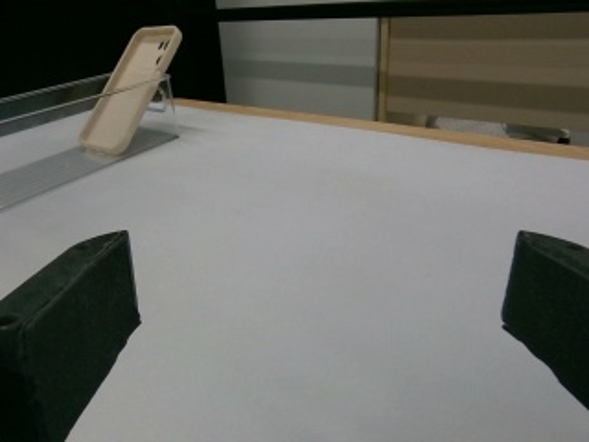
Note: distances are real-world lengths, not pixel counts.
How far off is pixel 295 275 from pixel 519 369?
0.125 m

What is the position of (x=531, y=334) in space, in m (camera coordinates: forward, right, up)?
(0.094, 0.055, -0.026)

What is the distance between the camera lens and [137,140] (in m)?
0.451

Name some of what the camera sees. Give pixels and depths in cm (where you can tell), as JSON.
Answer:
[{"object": "tray", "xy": [11, 185], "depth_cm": 35.2}, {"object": "phone case", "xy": [126, 87]}]

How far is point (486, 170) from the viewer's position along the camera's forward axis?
0.359 metres

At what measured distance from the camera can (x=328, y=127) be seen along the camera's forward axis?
0.487 metres

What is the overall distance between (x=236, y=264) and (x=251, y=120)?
12.57 inches

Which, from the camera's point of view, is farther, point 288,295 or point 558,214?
point 558,214

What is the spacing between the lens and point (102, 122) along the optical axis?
1.342 feet

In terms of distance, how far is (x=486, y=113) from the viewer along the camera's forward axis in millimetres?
1384

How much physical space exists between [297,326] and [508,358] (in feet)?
0.330

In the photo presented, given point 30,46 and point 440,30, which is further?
point 440,30

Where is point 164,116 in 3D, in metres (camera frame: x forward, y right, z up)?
(0.469, -0.154, 0.123)

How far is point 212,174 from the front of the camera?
38.9 centimetres

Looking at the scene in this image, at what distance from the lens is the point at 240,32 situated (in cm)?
171.9

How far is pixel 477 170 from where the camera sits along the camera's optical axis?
1.181 feet

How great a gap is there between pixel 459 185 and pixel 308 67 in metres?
1.410

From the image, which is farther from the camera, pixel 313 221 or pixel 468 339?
pixel 313 221
